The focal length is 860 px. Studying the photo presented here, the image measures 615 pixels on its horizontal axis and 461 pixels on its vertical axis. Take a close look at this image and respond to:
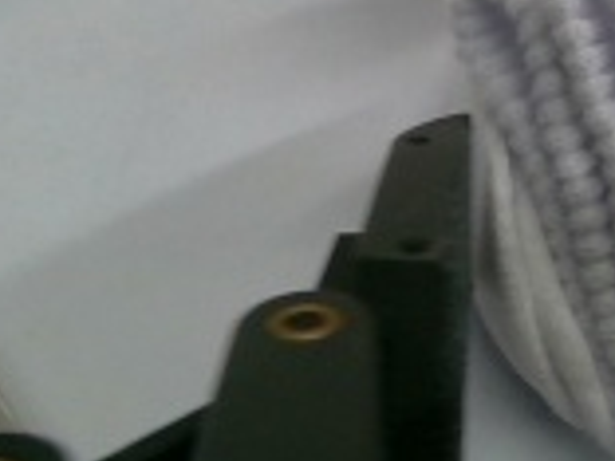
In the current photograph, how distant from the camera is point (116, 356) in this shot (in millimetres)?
108

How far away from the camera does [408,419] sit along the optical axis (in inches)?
2.95

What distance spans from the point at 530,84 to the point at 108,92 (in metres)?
0.057

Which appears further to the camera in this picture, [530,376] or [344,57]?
[344,57]

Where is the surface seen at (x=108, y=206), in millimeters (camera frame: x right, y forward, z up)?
(-24, 115, 3)

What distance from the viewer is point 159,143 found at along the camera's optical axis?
11.9 cm

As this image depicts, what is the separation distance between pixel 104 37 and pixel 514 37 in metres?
0.058

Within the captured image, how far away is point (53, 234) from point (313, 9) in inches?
1.96

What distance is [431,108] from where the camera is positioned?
0.129 meters

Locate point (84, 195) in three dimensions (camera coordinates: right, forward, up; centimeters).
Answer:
(-2.7, 11.5, 0.5)

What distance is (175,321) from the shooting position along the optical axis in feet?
0.364

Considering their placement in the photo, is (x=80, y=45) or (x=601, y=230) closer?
(x=601, y=230)

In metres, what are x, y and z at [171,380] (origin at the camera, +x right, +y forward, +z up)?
(-0.015, 0.108, -0.018)

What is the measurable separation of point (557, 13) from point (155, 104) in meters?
0.057

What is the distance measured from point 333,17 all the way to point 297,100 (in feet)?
0.053

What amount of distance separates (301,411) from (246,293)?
5.4 cm

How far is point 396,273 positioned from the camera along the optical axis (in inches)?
2.85

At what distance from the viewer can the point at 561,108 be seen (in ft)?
0.305

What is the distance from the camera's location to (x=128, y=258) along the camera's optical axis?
0.113 metres

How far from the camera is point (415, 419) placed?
75 mm

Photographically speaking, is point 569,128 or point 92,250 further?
point 92,250
